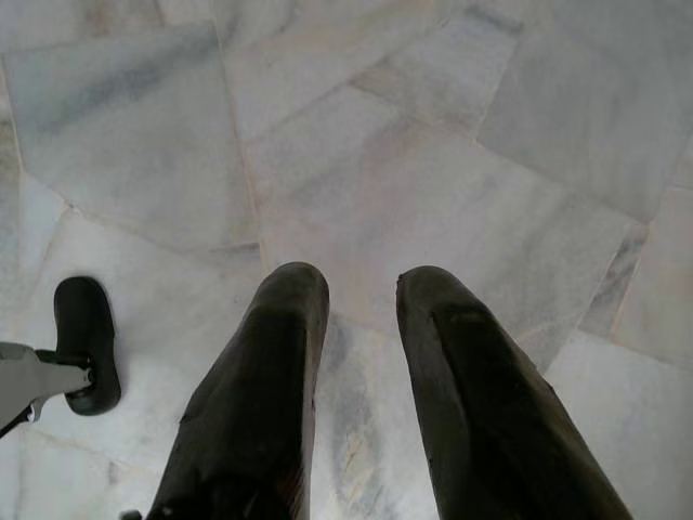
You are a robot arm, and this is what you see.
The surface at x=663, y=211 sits 70 centimeters from the camera.
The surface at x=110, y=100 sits 63 centimeters from the camera.
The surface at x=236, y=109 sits 64 centimeters from the camera.
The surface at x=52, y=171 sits 62 centimeters from the camera.
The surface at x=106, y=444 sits 63 centimeters from the camera.
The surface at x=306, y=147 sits 65 centimeters from the camera.
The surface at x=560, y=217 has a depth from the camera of 68 centimeters.
